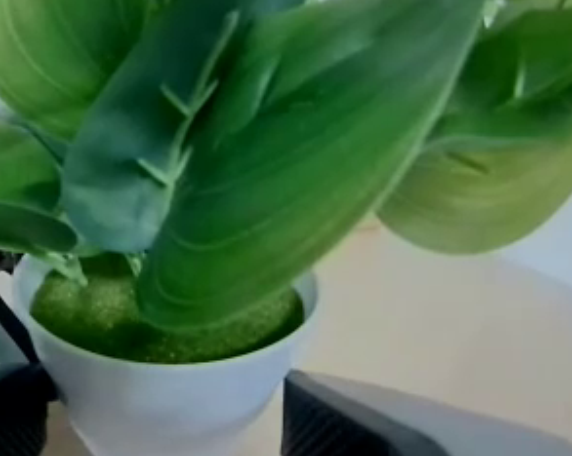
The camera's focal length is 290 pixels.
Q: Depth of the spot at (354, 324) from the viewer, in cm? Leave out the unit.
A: 24.9
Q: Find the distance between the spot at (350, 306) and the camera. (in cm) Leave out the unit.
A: 27.3
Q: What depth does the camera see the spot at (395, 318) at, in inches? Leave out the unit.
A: 10.6
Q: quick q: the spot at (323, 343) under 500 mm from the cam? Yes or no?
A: Yes
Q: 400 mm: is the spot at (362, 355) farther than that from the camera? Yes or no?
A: No
